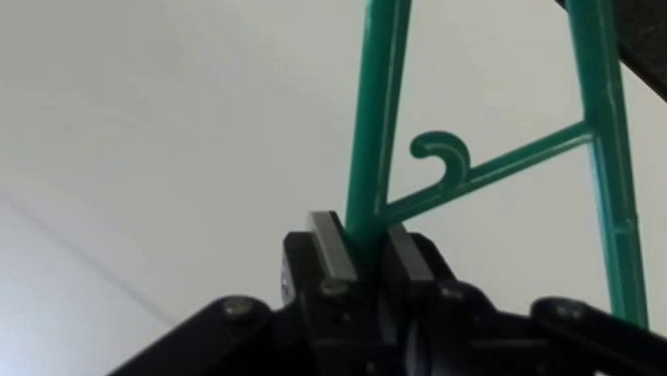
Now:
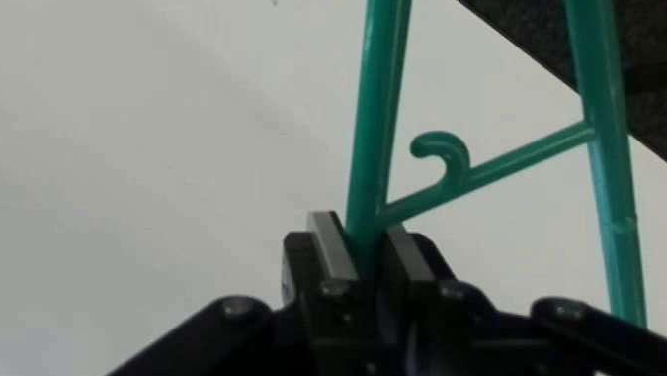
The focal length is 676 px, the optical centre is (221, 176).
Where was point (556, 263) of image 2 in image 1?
[445, 33]
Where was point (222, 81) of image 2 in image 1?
out of view
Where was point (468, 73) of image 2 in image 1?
out of view
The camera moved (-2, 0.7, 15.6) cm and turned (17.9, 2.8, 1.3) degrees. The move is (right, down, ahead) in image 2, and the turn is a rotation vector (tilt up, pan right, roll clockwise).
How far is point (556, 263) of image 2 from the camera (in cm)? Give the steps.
In image 1: (445, 33)
Lens distortion: small
Without the rotation = (445, 33) rotated by (-17.9, -2.8, -1.3) degrees = (404, 243)
Disparity in x = 404 - 556 = -152 px
Pixels from centre = 404 - 221 = 183 px
Depth = (focal length * move right - pixels from centre * move ahead) / disparity = (676 * (-2) - 183 * 15.6) / (-152) = (-1352 - 2854.8) / (-152) = -4206.8 / (-152) = 27.7 cm
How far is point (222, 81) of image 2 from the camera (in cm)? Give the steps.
In image 1: out of view, so can't triangulate
Depth ≈ 28.9 cm
